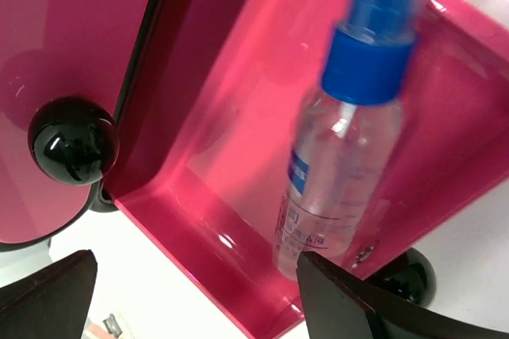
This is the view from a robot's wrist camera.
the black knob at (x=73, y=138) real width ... 2.8 centimeters
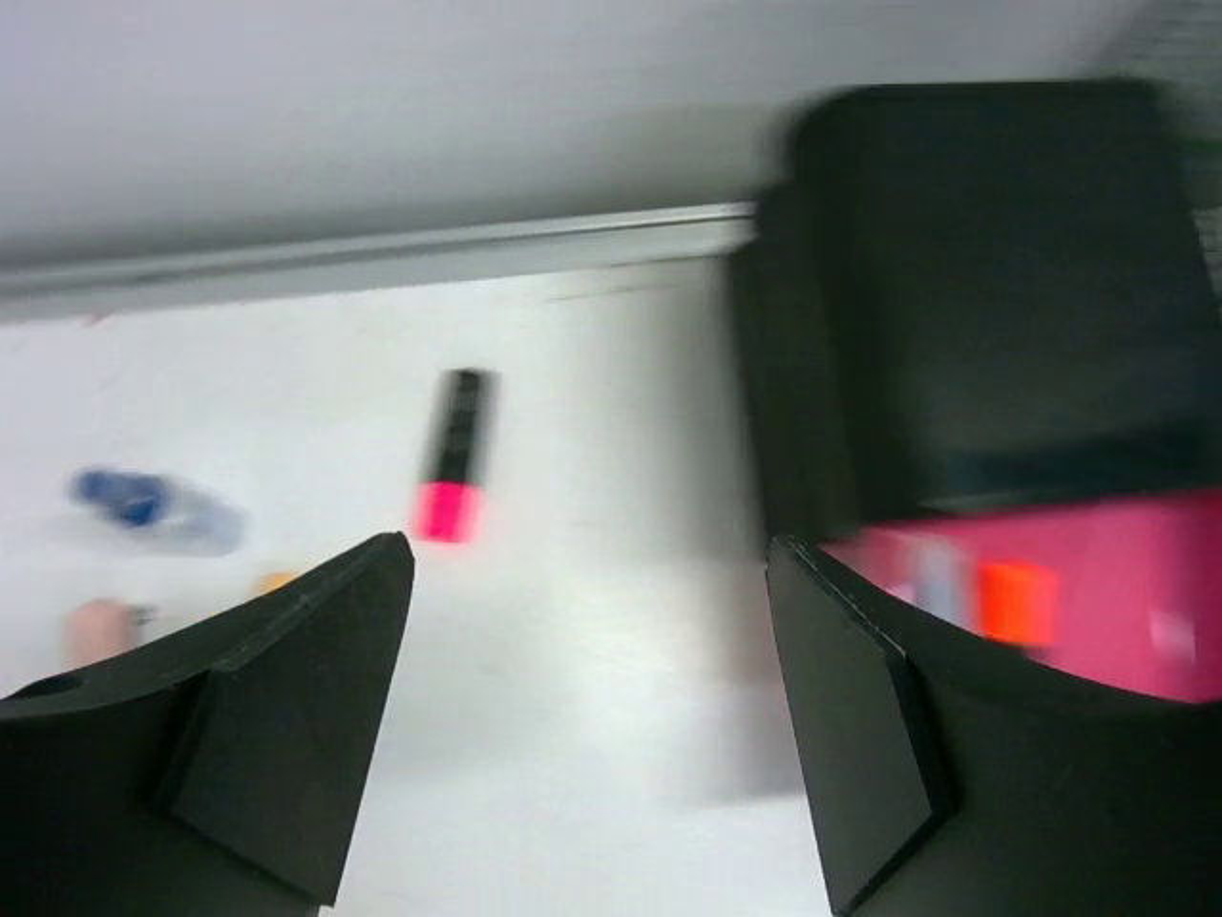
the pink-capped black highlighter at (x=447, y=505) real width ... 2.8 centimeters
